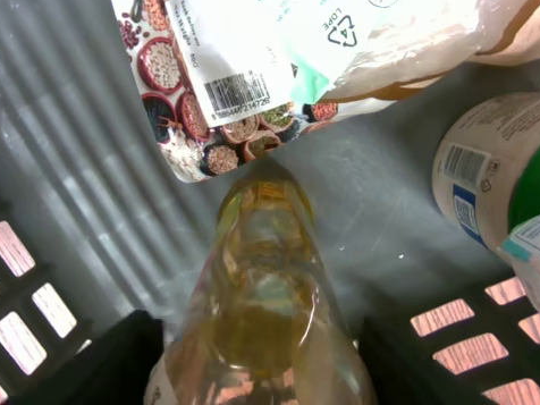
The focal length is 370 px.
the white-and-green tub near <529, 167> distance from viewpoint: 4.3 inches
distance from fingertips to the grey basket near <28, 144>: 5.9 inches
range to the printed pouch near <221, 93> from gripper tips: 3.5 inches
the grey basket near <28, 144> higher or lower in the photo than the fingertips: Higher
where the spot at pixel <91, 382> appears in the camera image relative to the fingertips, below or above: Below
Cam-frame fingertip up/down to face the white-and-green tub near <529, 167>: Up
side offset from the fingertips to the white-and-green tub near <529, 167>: Right by 3.2 inches
